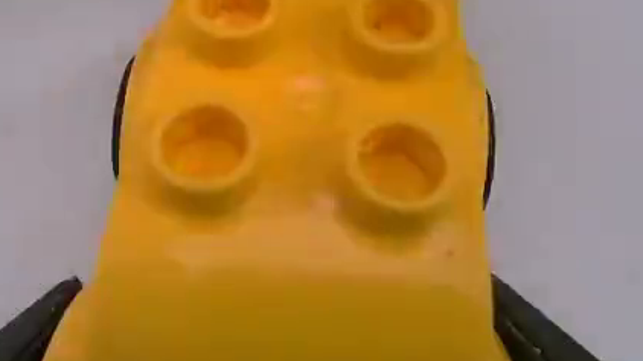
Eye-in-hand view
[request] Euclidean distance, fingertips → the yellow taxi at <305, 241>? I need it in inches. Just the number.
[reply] 1.7
